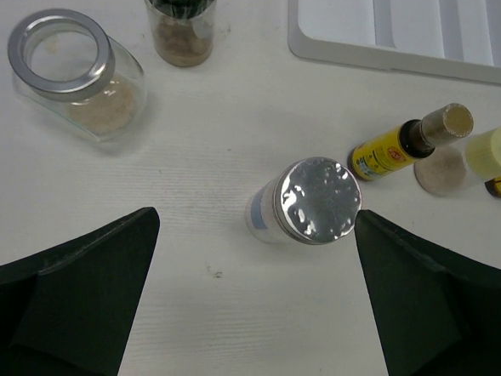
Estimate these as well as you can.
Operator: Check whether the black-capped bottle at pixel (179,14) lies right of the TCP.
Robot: nope
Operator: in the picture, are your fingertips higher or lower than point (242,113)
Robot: The fingertips are lower in the picture.
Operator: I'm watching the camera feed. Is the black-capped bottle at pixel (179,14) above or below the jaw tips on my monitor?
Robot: The black-capped bottle at pixel (179,14) appears above the jaw tips in the picture.
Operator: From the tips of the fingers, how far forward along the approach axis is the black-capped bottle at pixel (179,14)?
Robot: Close to 19.8 cm.
